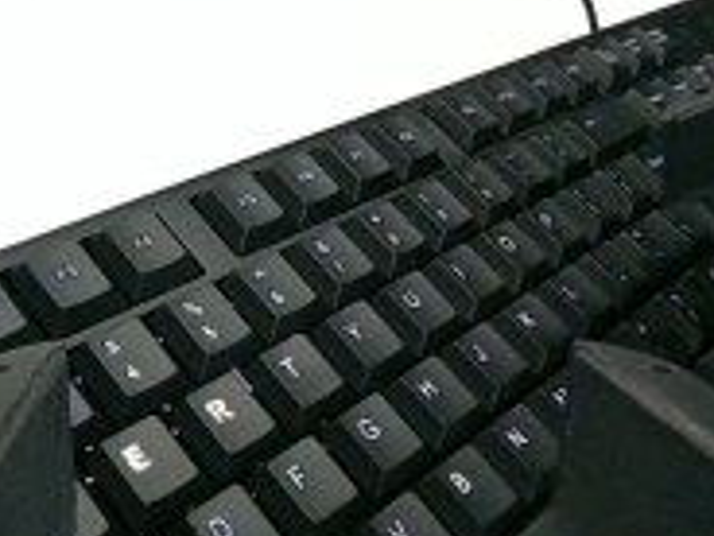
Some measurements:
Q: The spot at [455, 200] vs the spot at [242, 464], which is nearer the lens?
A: spot at [242, 464]
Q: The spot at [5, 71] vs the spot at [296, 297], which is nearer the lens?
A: spot at [296, 297]
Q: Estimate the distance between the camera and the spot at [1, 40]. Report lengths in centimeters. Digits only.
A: 23.3
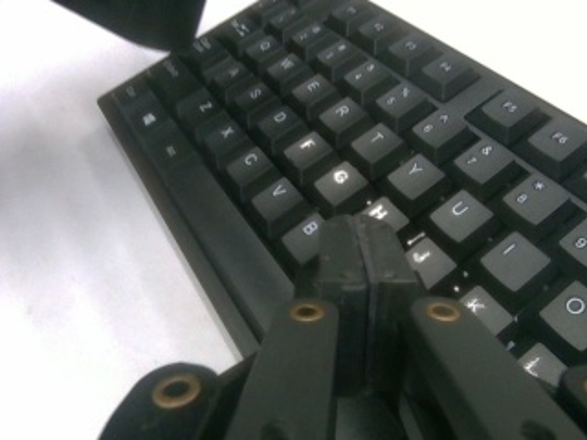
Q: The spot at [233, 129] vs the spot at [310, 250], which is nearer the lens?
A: spot at [310, 250]
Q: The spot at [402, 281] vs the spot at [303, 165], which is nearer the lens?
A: spot at [402, 281]
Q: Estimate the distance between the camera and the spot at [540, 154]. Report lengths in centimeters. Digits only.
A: 11.7
